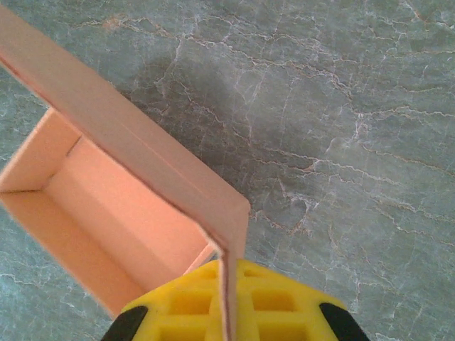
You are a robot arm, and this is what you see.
| L/R offset from the jaws to the salmon-orange thin card paper box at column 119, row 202 (cm) | left by 9 |
| end effector to the salmon-orange thin card paper box axial (cm) | 12 |
